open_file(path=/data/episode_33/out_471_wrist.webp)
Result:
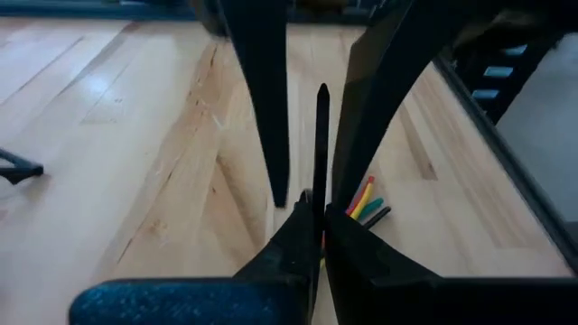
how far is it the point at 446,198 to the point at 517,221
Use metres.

0.050

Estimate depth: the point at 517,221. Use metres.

0.212

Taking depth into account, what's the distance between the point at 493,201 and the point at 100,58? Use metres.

0.454

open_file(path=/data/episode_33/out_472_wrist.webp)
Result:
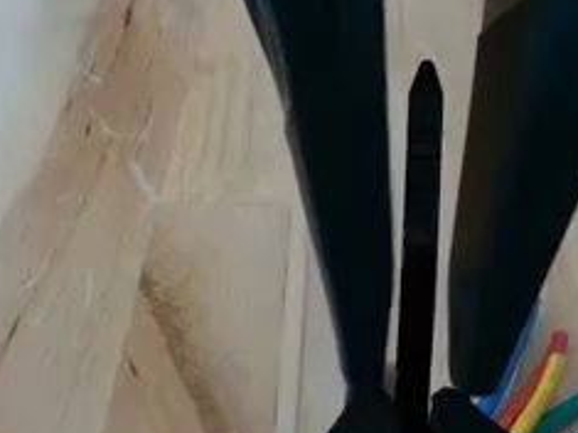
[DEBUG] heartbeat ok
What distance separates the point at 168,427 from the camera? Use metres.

0.212

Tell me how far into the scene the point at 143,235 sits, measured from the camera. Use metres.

0.270

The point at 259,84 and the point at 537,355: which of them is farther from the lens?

point at 259,84

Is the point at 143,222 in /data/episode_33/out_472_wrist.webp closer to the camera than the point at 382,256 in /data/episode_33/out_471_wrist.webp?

No.

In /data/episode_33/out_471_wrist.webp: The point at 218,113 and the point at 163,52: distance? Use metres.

0.160

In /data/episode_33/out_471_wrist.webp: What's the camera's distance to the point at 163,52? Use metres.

0.380

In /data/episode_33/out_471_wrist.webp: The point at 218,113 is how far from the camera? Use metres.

0.293

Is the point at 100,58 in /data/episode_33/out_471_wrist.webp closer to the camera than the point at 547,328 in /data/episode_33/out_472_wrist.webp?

No.

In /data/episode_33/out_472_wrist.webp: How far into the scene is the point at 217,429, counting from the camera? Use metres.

0.211

